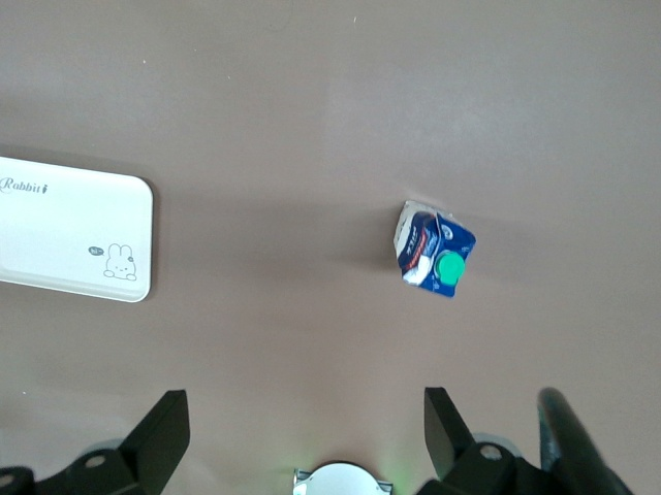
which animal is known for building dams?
Beavers are known for building dams.
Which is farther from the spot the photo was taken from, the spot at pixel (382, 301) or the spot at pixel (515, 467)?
the spot at pixel (382, 301)
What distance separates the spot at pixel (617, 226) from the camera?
approx. 605 millimeters
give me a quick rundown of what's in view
A small blue and white carton is on a plain greyish-beige surface, with a flat white item with rounded corners partly in view at the left. Black gripper parts show along the bottom edge, with a rounded white piece between them.
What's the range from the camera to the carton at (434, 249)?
approx. 437 millimeters
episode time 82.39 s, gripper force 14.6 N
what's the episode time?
The episode time is 82.39 s.
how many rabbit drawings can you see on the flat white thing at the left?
There is one rabbit drawing visible on it.
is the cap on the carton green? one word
Yes
